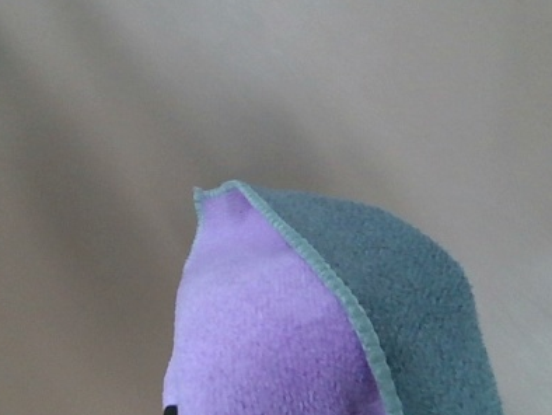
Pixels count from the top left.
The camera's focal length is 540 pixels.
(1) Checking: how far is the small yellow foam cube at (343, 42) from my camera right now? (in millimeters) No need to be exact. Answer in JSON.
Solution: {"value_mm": null}
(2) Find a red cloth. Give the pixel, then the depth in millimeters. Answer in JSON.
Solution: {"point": null, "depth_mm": null}
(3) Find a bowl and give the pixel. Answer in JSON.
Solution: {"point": null}
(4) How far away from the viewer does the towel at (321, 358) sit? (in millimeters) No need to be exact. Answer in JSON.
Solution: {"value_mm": 138}
